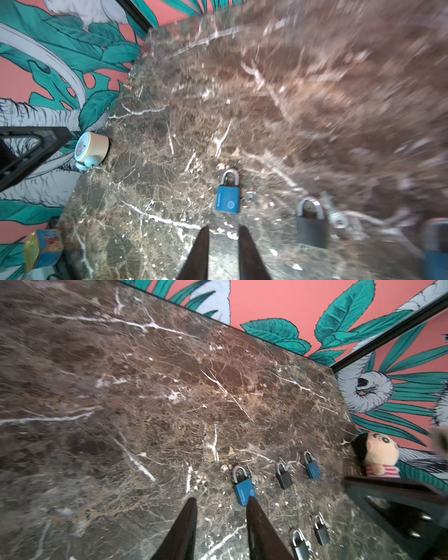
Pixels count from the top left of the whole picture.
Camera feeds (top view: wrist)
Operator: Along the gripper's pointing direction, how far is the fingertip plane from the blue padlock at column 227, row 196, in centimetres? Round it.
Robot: 12 centimetres or so.
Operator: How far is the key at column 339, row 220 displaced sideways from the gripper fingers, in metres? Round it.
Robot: It's 0.14 metres right.
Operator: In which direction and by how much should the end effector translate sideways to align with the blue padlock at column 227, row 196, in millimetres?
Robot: Estimate: 11 millimetres right.
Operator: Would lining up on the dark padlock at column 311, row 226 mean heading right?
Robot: yep
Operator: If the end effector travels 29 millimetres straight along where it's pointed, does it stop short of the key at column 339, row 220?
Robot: yep
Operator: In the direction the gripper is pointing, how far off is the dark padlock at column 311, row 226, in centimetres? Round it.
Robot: 6 centimetres more.
